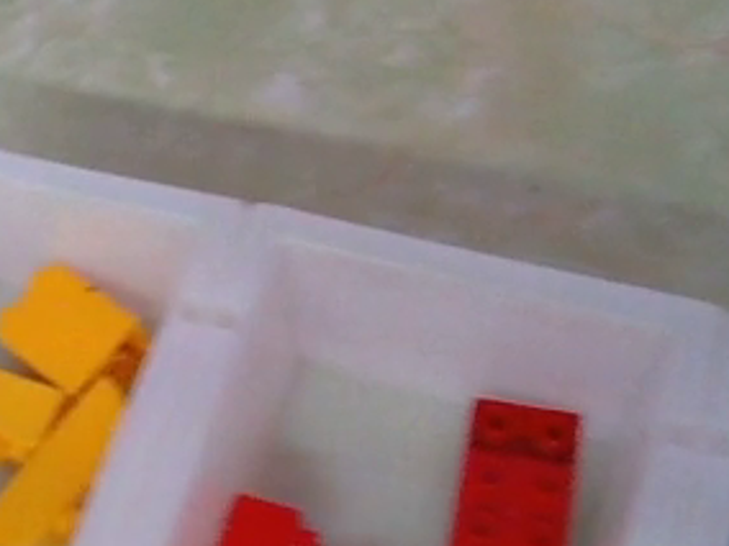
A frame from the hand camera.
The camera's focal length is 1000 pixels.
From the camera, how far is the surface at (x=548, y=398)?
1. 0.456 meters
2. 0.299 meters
2. 0.299 meters
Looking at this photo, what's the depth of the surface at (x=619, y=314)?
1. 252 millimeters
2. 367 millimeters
1. 252 millimeters
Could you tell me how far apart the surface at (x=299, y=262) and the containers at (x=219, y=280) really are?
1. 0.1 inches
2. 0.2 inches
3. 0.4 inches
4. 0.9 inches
4. 0.9 inches
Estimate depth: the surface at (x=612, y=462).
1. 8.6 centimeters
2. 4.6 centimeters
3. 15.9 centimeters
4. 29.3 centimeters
4. 29.3 centimeters
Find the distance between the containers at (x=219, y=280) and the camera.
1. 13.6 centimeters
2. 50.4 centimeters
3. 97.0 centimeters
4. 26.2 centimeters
4. 26.2 centimeters
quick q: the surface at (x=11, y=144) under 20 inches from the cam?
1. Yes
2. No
1. Yes
